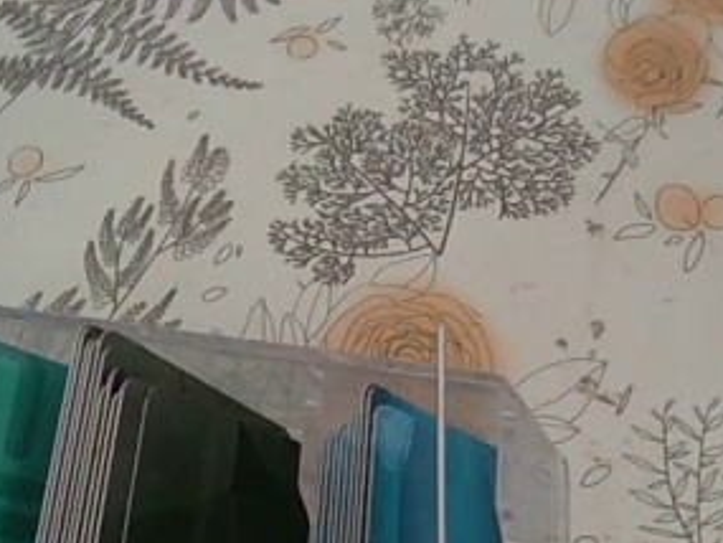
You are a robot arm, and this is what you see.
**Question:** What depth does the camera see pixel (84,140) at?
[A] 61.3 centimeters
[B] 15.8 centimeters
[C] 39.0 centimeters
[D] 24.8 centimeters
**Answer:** [D]

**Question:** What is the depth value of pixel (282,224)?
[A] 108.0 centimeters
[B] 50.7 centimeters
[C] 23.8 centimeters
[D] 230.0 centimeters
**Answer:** [C]

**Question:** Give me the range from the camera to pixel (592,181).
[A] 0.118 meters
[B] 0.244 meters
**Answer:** [B]

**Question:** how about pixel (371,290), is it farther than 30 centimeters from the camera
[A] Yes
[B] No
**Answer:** [B]

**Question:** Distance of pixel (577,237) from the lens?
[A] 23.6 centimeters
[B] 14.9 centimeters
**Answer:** [A]

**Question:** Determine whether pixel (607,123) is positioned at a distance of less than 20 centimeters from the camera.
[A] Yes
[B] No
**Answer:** [B]

